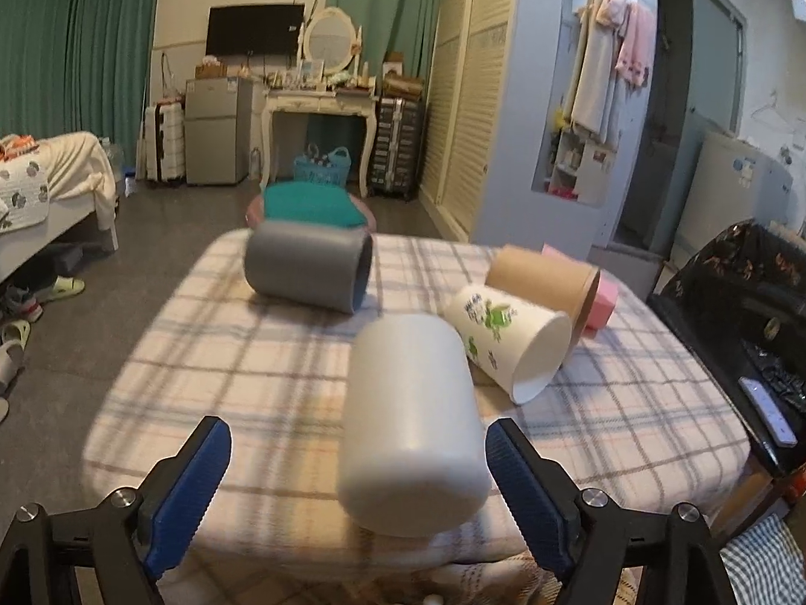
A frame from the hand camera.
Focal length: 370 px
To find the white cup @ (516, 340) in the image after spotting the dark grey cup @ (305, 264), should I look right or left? right
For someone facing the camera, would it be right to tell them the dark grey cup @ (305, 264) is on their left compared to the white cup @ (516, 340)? no
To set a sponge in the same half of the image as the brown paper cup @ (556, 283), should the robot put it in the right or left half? right
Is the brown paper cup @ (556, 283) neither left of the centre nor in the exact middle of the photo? yes
